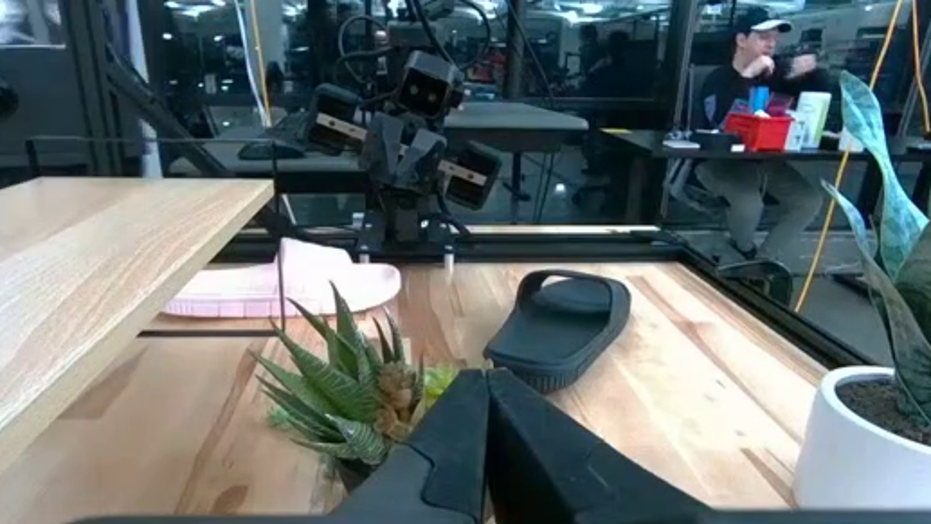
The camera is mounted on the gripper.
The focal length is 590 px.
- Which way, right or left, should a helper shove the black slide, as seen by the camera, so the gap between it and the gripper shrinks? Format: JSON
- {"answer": "left"}
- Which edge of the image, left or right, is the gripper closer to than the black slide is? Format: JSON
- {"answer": "left"}
